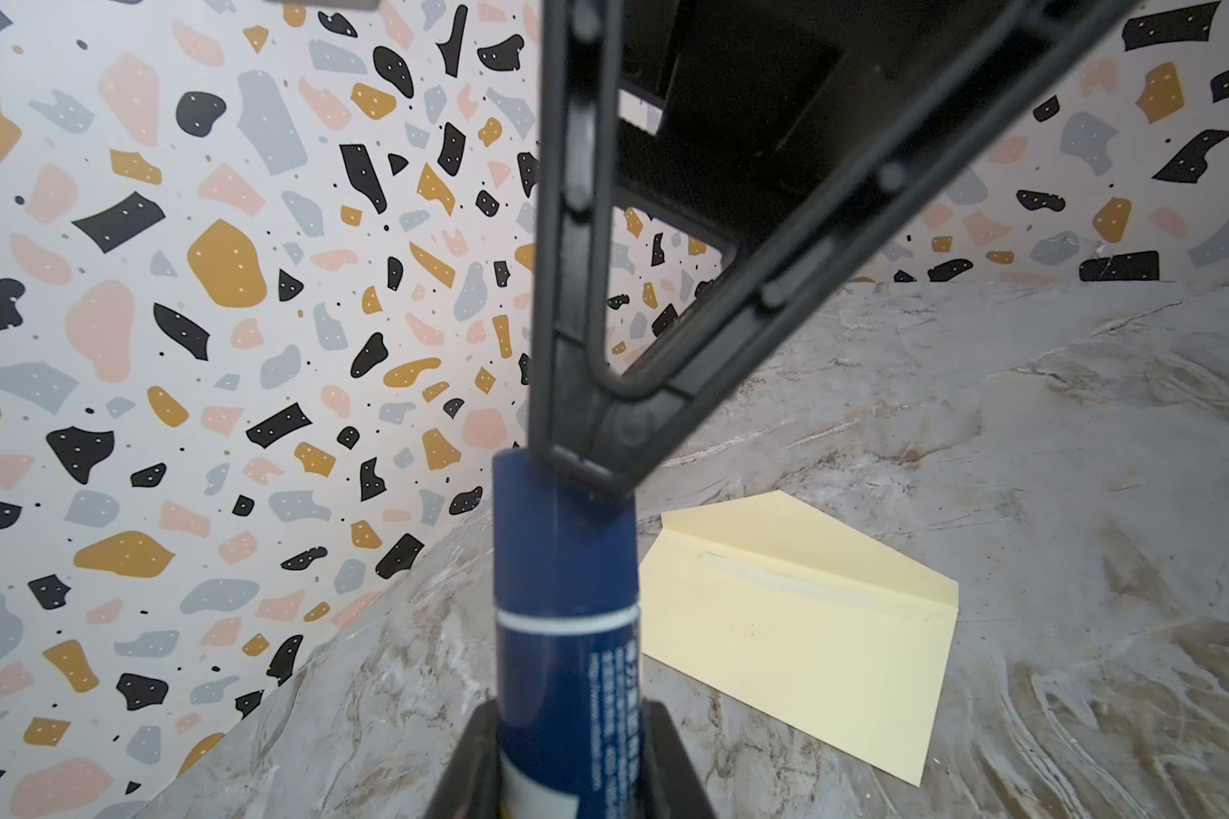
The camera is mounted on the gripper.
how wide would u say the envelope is 15.0 centimetres
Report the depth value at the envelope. 34.7 centimetres
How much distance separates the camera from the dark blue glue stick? 7.0 centimetres
